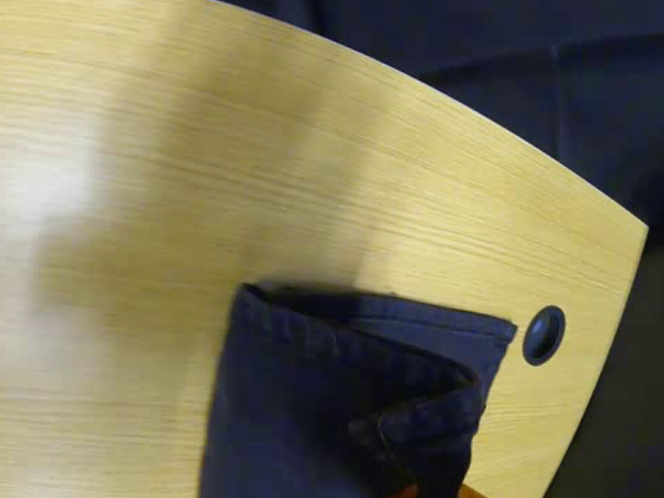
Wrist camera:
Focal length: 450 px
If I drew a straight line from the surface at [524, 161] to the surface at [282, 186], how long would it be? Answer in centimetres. I get 18.0 centimetres.
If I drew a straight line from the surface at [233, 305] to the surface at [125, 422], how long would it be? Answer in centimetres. I get 9.4 centimetres.
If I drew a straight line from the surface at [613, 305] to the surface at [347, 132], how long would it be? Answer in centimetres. I get 35.5 centimetres.
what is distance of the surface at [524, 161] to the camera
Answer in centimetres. Roughly 29.3 centimetres.
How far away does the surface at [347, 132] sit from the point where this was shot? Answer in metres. About 0.230 metres.
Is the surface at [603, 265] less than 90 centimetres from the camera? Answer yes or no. Yes
